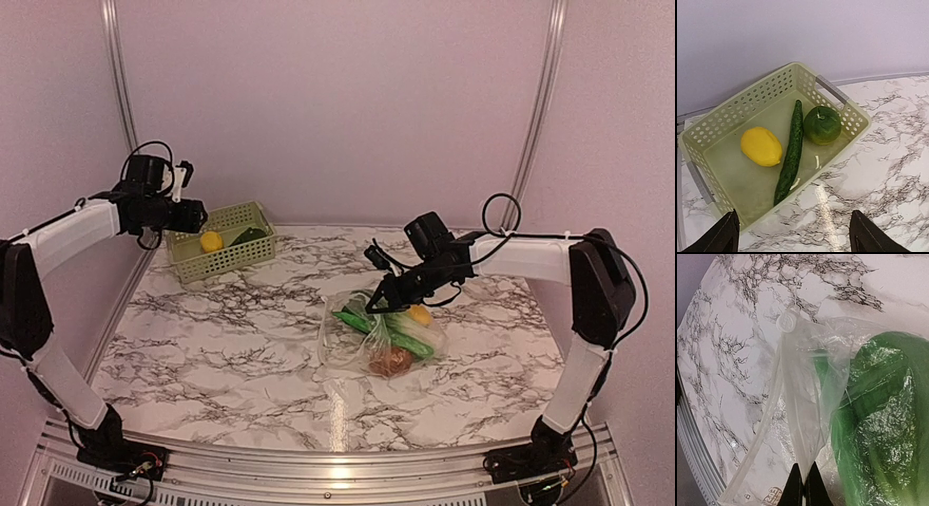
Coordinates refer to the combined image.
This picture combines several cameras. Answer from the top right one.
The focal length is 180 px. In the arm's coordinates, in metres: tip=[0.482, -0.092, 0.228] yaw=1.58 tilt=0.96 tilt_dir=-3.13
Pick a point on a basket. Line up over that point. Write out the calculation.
Basket: at (752, 100)
Where the gripper would land: (795, 222)
Offset right in the picture ≈ -0.084 m
Offset up in the picture ≈ 0.231 m
Picture right, in the arm's axes = (cos(yaw), sin(yaw)) = (cos(1.58), sin(1.58)) = (-0.009, 1.000)
Picture up, in the arm's axes = (-sin(yaw), cos(yaw)) = (-1.000, -0.009)
Move = offset right × picture right + offset up × picture up = -0.084 × (-0.009, 1.000) + 0.231 × (-1.000, -0.009) = (-0.230, -0.086) m
New position = tip + move = (0.482, -0.092) + (-0.230, -0.086) = (0.252, -0.178) m
Length of the move = √((-0.230)² + (-0.086)²) = 0.246 m
Already lined up (within 0.02 m)? 0.246 ≥ 0.02, so no
